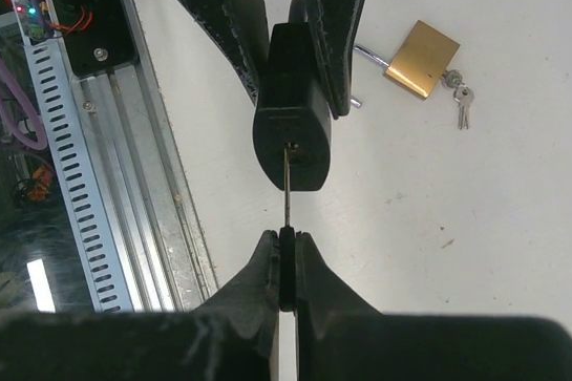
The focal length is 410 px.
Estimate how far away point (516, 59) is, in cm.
42.5
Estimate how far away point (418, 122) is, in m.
0.421
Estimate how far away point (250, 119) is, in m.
0.423
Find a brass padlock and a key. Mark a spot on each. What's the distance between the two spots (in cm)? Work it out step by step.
Brass padlock: at (419, 64), depth ≈ 40.9 cm
Key: at (463, 93), depth ≈ 42.0 cm
Offset in the image plane ≈ 5.6 cm
Depth offset = 42.0 − 40.9 = 1.1 cm
Straight-line distance = √(offset in the image plane² + depth offset²) = √(5.6² + 1.1²) = 5.7 cm
